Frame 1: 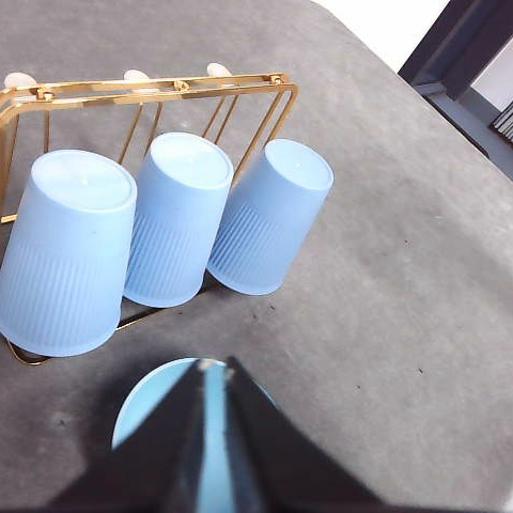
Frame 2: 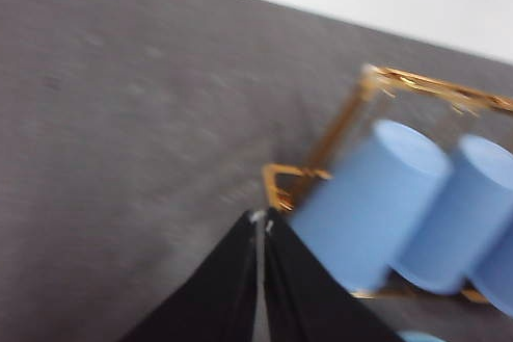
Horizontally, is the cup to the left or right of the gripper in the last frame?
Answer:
right
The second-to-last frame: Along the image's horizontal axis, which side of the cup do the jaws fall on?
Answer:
right
